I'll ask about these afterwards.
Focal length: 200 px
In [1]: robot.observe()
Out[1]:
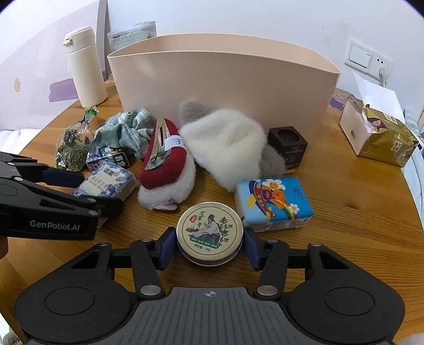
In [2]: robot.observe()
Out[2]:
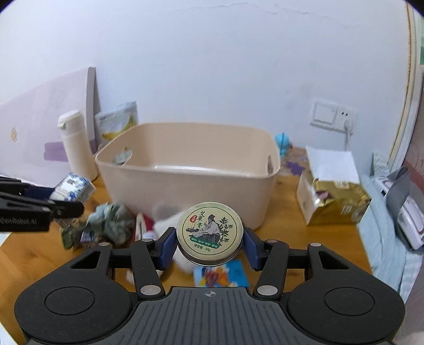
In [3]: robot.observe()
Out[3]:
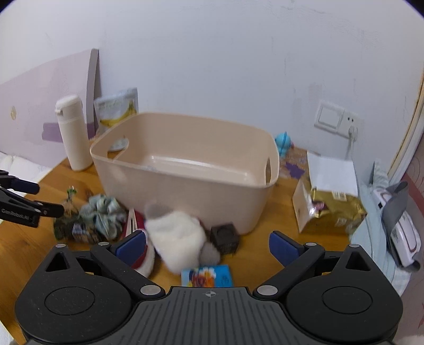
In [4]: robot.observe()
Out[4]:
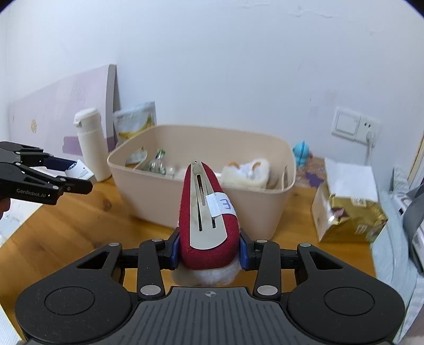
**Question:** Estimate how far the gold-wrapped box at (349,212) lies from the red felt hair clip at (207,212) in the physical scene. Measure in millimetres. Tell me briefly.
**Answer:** I'd say 267 millimetres.

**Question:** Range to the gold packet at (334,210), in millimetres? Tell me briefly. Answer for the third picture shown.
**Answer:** The depth is 294 millimetres.

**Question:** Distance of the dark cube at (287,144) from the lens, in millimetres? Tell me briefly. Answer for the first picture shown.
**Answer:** Roughly 185 millimetres.

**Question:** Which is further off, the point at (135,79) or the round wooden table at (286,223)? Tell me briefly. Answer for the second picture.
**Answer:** The point at (135,79) is further away.

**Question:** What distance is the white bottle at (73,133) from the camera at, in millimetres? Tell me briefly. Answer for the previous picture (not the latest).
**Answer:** 352 millimetres or so.

